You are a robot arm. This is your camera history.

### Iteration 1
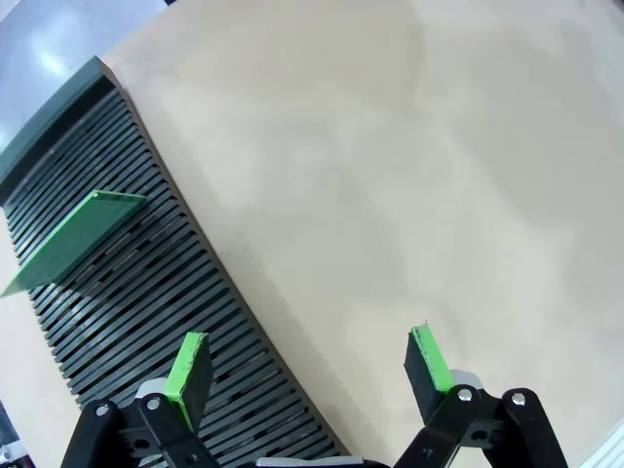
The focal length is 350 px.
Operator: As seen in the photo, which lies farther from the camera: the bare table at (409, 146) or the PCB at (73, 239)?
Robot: bare table
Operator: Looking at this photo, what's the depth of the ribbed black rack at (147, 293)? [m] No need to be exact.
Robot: 0.24

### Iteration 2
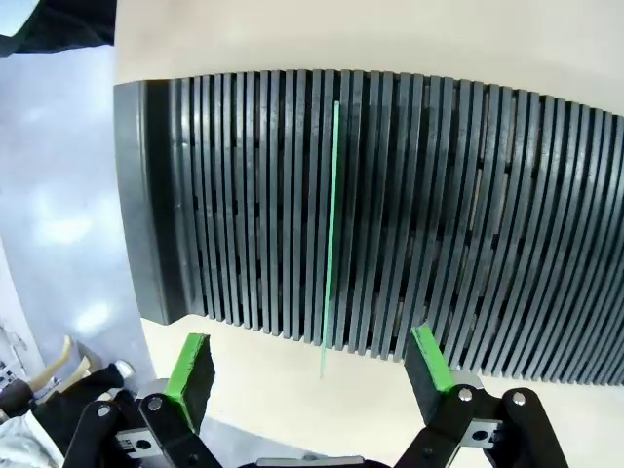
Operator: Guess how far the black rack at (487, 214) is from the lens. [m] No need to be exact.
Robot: 0.18
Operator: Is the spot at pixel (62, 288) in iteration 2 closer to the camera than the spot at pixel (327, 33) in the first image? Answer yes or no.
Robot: No.
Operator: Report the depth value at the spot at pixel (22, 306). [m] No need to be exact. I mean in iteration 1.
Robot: 0.27

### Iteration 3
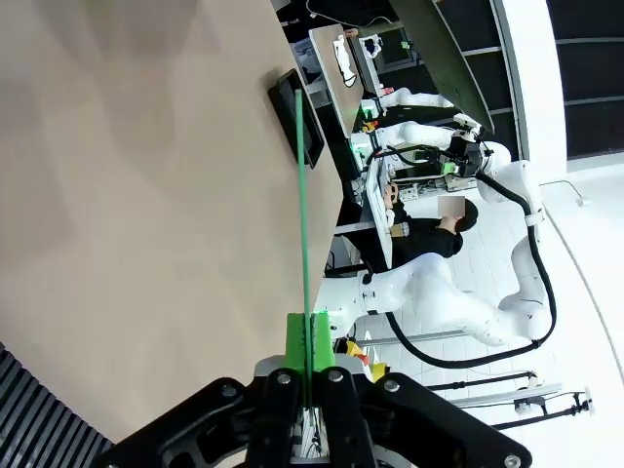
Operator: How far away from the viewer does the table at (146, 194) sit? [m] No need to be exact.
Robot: 0.31
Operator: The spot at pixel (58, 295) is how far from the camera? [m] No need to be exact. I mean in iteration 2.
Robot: 1.99

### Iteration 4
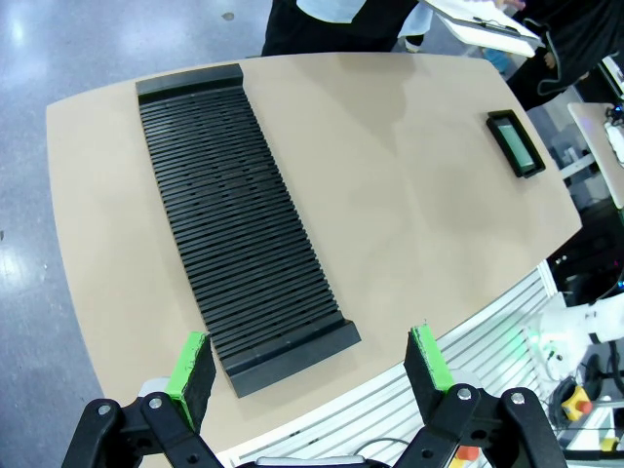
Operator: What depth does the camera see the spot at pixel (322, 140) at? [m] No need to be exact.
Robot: 0.60
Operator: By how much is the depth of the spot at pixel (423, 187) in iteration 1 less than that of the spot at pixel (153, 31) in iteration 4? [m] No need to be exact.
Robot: 1.37
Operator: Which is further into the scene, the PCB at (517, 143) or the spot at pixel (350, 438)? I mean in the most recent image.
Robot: PCB at (517, 143)
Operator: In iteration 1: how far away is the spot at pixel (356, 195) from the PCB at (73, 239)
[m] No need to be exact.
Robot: 0.21
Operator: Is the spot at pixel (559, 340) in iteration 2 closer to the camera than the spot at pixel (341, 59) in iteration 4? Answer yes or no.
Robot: Yes.
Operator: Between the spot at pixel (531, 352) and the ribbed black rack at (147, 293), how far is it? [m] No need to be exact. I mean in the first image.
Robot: 0.29
